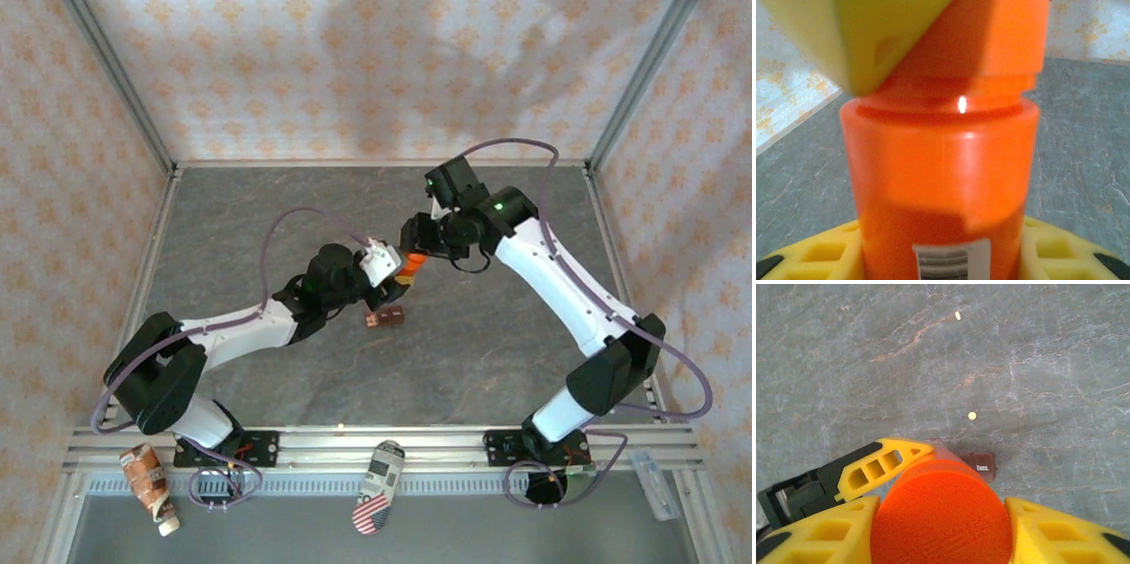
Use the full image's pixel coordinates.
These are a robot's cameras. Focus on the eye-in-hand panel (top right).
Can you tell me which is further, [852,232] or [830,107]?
[830,107]

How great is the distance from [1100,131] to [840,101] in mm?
498

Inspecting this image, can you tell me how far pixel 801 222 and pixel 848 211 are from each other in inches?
2.53

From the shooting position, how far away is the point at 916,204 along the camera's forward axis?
0.051 metres

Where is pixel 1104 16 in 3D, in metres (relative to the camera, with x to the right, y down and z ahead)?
(0.334, -0.255, 0.479)

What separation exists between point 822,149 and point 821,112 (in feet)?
0.412

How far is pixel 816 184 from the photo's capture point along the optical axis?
0.350 metres

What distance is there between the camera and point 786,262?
5.8 centimetres

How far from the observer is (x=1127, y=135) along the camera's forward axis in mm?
334

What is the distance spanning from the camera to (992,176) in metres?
0.051

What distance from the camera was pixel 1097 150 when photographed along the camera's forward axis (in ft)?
1.059

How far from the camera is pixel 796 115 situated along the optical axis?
50.1cm

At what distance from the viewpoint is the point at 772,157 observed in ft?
1.343

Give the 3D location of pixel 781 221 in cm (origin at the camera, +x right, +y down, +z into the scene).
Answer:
(-22.2, 11.2, 31.2)

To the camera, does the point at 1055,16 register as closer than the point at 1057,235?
No

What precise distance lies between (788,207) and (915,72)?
371 mm

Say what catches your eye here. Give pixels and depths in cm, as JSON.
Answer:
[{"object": "bottle", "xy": [943, 176], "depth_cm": 4.8}]

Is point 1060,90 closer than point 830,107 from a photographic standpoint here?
Yes
